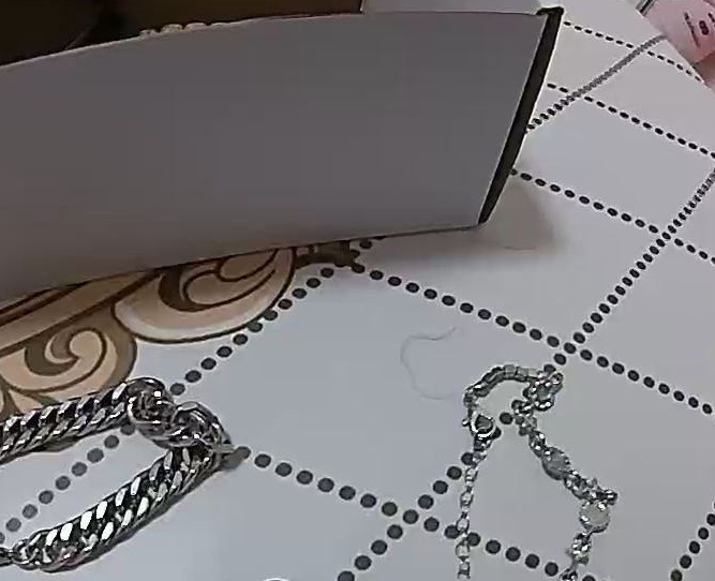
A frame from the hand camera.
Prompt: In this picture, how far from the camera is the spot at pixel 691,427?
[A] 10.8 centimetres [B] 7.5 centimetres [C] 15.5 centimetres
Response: [C]

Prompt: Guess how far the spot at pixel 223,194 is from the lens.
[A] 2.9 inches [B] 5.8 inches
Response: [B]

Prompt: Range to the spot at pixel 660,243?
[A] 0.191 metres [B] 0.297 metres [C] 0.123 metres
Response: [A]

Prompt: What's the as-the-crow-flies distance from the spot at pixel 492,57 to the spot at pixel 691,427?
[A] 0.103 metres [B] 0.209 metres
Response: [A]

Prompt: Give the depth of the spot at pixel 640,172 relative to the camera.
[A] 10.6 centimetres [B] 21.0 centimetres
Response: [B]

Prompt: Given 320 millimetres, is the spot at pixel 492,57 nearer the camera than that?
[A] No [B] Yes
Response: [B]

